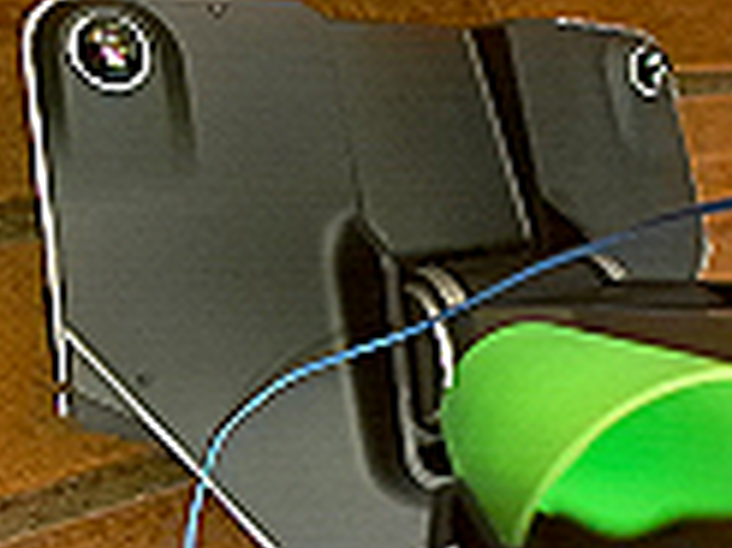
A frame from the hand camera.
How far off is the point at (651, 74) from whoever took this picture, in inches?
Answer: 23.1 in.
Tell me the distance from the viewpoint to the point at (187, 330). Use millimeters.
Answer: 386 mm.
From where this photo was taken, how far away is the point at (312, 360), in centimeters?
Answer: 40.9 cm.
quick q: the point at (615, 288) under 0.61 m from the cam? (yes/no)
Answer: Yes.
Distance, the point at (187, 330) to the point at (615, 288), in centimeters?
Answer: 29.5 cm.
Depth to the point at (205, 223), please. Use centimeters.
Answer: 40.2 cm.
